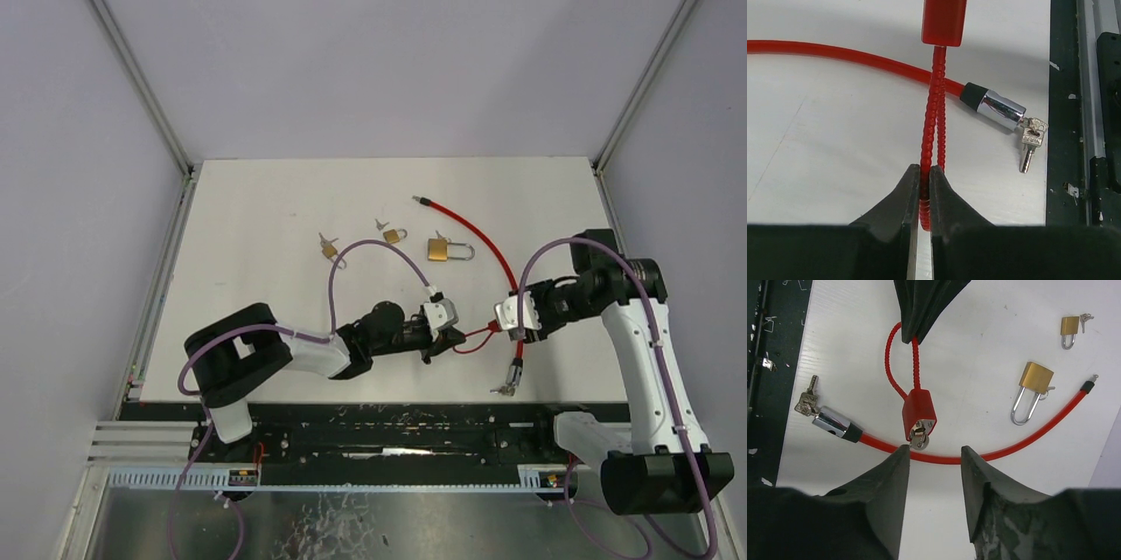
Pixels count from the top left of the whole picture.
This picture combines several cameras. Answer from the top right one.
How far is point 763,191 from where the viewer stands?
0.24m

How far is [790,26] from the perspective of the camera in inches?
13.13

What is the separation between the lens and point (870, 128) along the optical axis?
10.75 inches

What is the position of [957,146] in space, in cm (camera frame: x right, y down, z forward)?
(2.2, 0.6, 26.9)

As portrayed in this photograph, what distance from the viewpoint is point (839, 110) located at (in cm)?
28.1

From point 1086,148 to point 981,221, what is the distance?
248mm

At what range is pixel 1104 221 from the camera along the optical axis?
0.24 meters

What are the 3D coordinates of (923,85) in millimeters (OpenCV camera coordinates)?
(-11, -55, 300)

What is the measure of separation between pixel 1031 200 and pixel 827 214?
0.550 feet

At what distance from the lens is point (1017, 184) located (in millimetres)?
254

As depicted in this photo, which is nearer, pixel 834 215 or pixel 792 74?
pixel 834 215

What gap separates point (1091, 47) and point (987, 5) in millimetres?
136

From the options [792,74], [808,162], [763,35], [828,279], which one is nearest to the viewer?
[828,279]

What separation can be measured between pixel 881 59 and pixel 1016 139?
15.7cm

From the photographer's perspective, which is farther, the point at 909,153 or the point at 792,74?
the point at 792,74

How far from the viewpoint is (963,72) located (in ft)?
1.02

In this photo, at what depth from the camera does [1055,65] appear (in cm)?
34.8
